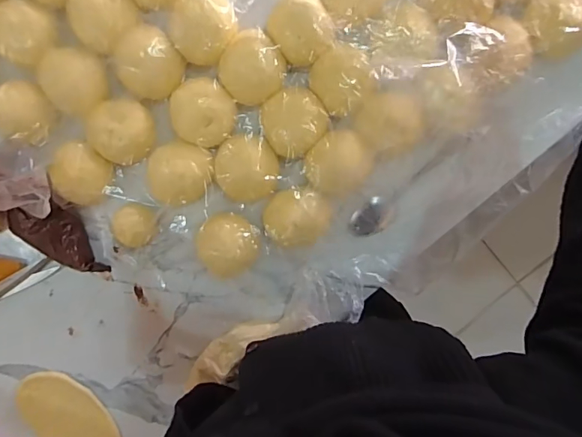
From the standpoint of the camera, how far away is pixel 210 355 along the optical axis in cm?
53.3

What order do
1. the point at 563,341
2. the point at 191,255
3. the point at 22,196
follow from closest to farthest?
the point at 563,341 → the point at 22,196 → the point at 191,255

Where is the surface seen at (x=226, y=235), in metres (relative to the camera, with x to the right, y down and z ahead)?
(-0.070, 0.018, 0.493)

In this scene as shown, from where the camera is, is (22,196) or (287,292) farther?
(287,292)

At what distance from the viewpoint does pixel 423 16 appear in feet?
1.527

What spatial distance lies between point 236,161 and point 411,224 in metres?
0.215

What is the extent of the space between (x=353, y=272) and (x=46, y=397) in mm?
409

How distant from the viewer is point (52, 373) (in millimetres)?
565

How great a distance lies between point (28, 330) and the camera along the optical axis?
21.85 inches

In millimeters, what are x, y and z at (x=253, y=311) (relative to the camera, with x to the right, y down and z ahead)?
(-46, 113, 552)

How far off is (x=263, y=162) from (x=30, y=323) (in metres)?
0.347

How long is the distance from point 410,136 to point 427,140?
0.072ft

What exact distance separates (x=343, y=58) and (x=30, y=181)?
0.338 m

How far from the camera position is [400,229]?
1.746 feet

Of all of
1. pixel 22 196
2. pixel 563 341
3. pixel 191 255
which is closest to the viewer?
pixel 563 341

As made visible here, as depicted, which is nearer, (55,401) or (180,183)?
(180,183)

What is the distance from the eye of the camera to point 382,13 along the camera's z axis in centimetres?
46.4

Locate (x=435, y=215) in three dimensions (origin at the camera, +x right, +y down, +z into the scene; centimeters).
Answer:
(16.9, -0.4, 52.8)

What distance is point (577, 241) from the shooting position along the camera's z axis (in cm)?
26.7

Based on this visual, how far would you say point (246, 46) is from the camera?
1.557 feet

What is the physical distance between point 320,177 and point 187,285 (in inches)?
8.31

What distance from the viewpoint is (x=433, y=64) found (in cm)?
42.7

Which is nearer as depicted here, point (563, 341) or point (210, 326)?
point (563, 341)
